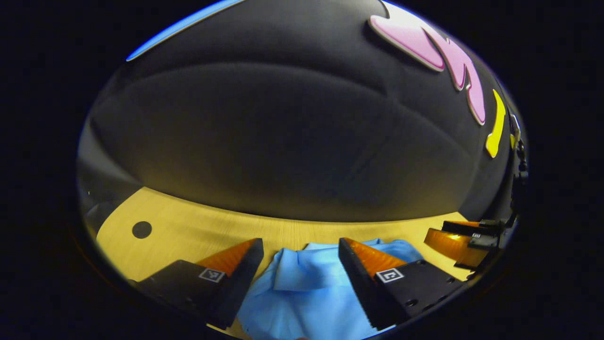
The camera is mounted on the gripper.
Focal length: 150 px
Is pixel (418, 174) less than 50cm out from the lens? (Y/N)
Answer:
Y
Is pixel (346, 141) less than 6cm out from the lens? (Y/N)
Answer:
N
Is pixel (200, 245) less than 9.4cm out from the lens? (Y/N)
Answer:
N
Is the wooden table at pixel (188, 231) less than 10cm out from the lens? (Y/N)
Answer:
N
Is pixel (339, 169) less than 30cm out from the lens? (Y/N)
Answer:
Y
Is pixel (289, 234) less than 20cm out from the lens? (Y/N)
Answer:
N
